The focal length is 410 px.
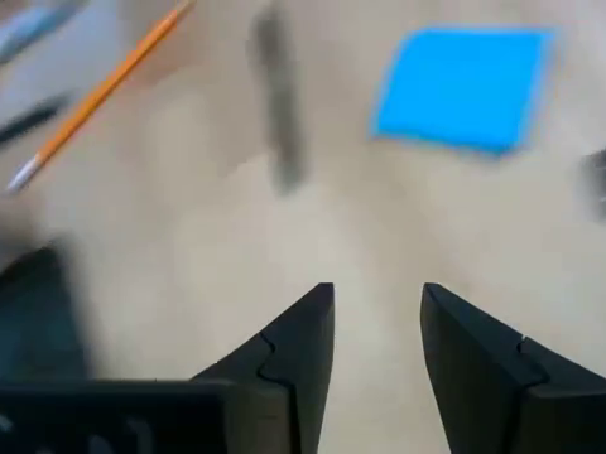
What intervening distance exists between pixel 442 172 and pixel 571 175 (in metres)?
0.062

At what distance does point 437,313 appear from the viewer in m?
0.085

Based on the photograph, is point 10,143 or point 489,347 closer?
point 489,347

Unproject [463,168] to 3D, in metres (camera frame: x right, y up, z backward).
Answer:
(0.085, 0.031, -0.209)

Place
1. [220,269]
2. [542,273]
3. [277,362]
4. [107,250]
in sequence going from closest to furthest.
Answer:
[277,362], [542,273], [220,269], [107,250]

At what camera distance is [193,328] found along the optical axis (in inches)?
8.99

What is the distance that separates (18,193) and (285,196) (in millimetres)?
207

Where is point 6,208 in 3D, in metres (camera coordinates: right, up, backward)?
(-0.209, 0.013, -0.309)

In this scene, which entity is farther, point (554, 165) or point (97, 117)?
point (97, 117)

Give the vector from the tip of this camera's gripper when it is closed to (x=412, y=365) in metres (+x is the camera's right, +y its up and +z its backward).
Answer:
(0.030, -0.044, -0.077)

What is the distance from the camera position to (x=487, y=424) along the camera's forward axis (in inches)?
2.49

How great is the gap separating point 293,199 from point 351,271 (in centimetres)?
5.5

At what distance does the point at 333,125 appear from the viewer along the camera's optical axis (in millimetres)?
244

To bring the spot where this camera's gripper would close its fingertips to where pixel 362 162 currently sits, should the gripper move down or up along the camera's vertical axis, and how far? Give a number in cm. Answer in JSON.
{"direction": "up", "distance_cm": 5.7}

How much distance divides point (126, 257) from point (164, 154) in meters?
0.072

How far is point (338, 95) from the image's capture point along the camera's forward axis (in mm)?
251

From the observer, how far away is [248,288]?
22.6cm

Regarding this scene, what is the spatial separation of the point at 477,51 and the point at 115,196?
0.792ft

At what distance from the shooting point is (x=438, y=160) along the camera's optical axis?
21.5cm

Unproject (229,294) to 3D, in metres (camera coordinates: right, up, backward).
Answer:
(-0.040, -0.037, -0.228)

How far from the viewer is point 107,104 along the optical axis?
314mm

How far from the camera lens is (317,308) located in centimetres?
8.7

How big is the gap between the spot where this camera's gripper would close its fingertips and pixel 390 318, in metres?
0.093

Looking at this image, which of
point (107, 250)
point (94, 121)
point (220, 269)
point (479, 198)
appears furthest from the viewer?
point (94, 121)

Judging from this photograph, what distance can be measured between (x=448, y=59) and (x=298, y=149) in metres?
0.100

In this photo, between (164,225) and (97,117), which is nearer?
(164,225)

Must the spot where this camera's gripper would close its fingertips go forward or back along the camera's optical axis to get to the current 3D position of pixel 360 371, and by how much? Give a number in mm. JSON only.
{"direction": "forward", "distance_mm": 84}
